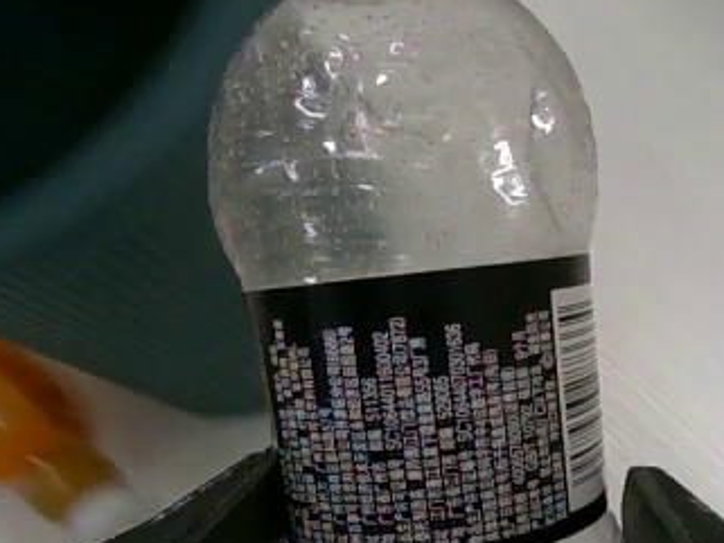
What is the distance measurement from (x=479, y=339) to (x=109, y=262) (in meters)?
0.203

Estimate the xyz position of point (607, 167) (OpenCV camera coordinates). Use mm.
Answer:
(138, -58, 490)

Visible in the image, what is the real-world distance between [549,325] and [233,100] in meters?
0.055

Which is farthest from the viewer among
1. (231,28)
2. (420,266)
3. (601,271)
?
(601,271)

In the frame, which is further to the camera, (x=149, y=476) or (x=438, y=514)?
(x=149, y=476)

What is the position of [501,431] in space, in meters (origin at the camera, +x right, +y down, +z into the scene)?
(0.019, 0.022, 0.119)

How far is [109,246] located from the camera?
0.290 metres

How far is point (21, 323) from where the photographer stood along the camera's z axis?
0.324m

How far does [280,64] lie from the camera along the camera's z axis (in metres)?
0.129

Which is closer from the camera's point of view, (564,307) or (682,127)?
(564,307)

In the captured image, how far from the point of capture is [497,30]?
12.5cm

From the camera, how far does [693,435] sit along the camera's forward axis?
0.412 meters

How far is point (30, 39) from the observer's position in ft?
1.510

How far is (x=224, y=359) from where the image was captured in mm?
404

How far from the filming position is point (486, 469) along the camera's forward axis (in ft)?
0.390

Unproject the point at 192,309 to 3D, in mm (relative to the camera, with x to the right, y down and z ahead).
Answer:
(-64, 16, 353)

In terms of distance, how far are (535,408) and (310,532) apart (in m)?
0.038

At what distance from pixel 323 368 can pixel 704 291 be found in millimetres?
368

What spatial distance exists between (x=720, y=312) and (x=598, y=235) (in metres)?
0.078

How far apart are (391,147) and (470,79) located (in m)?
0.014

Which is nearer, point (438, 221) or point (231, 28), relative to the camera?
point (438, 221)

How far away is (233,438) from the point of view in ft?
1.598

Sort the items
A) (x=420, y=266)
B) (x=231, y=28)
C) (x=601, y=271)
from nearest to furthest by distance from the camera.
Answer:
(x=420, y=266), (x=231, y=28), (x=601, y=271)
